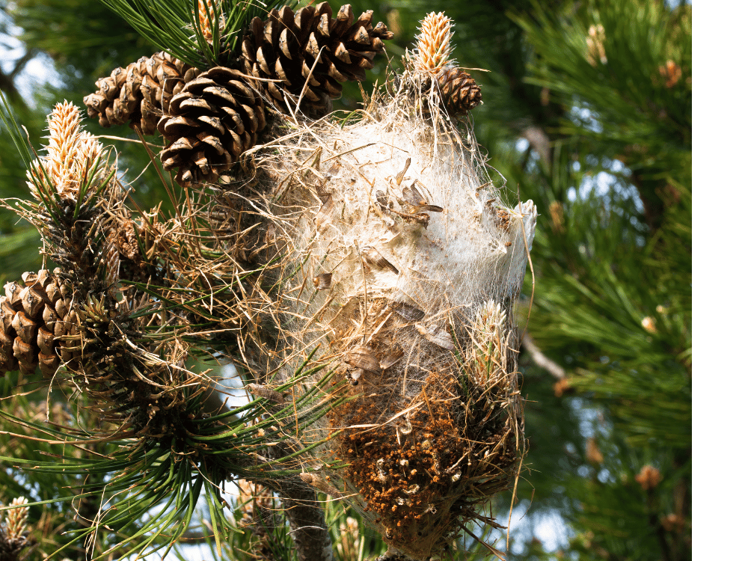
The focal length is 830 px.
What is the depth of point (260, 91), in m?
0.355
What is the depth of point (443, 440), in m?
0.331
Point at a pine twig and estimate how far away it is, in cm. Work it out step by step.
Pixel: (542, 358)
Edges: (522, 338), (563, 378)
Span in pixels = √((563 - 522)² + (378 - 338)²) = 57 px
Actual span ≈ 5.2 cm
Distance = focal length × actual span / span in pixels = 830 × 5.2 / 57 = 75.7 cm
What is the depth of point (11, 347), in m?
0.325
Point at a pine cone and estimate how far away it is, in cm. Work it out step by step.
Pixel: (210, 125)
Edges: (177, 180), (246, 75)
Span in pixels = √((246 - 177)² + (180 - 75)²) = 126 px
Actual span ≈ 5.2 cm
Distance = focal length × actual span / span in pixels = 830 × 5.2 / 126 = 34.3 cm
